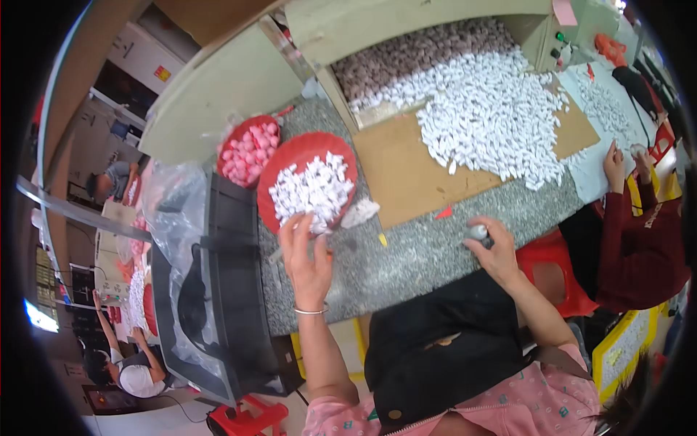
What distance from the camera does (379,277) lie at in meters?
0.419

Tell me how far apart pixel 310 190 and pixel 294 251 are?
20.6 cm

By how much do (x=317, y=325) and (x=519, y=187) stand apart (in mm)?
458

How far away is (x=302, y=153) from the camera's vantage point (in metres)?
0.530

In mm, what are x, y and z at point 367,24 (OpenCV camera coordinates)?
(14, -302, 254)

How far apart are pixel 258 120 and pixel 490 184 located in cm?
64.0

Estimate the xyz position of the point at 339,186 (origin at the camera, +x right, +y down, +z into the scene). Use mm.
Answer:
(-41, -62, 463)

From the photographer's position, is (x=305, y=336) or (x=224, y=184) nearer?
(x=305, y=336)

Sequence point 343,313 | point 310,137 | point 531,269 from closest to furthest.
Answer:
point 343,313
point 310,137
point 531,269

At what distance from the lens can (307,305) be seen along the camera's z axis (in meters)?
0.305

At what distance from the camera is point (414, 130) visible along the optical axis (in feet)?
1.517

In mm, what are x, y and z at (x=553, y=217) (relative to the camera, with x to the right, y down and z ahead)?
(404, 2, 331)

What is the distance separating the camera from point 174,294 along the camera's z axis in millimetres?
447

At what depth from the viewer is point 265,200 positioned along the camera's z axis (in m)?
0.504

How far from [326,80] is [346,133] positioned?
0.613 feet

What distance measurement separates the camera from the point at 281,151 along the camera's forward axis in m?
0.521

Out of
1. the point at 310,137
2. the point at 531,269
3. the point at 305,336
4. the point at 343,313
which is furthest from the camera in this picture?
the point at 531,269

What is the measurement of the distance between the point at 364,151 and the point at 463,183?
0.224m

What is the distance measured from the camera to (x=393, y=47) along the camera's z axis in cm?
48.2

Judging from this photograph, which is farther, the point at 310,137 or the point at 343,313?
the point at 310,137

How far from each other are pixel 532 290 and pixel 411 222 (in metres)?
0.266

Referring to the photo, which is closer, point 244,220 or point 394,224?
point 394,224

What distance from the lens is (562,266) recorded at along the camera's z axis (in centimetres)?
53.6
